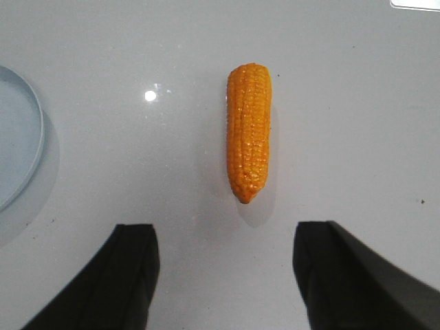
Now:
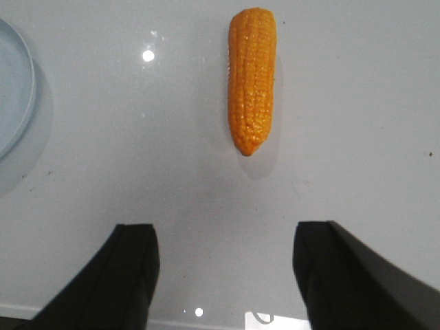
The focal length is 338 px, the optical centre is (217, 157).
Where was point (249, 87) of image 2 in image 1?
[246, 138]
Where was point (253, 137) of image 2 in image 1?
[250, 186]
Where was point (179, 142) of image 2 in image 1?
[179, 189]
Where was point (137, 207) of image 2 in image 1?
hidden
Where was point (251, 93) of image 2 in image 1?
[249, 143]
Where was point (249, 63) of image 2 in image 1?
[246, 115]
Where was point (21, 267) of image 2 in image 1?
[21, 315]
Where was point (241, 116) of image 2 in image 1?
[239, 165]
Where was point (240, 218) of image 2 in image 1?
[239, 265]
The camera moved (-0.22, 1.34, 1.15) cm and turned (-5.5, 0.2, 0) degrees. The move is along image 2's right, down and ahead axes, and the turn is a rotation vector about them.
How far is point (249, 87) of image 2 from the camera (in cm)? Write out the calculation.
Same point in image 1: (246, 138)
Lens distortion: small
Without the rotation = (246, 138) rotated by (5.5, -0.2, 0) degrees = (245, 105)
Shift in y = 105 - 87 = 18 px
Pixels from centre = 105 - 157 = -52 px
Depth = (focal length × move down - pixels from centre × move ahead) / shift = (338 × 1.34 - (-52) × 1.15) / 18 = (452.92 - (-59.8)) / 18 = 512.72 / 18 = 28.5 cm
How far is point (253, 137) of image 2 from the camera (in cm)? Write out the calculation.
Same point in image 1: (250, 186)
Lens distortion: small
Without the rotation = (250, 186) rotated by (5.5, -0.2, 0) degrees = (249, 153)
Shift in y = 153 - 137 = 16 px
Pixels from centre = 153 - 157 = -4 px
Depth = (focal length × move down - pixels from centre × move ahead) / shift = (338 × 1.34 - (-4) × 1.15) / 16 = (452.92 - (-4.6)) / 16 = 457.52 / 16 = 28.6 cm
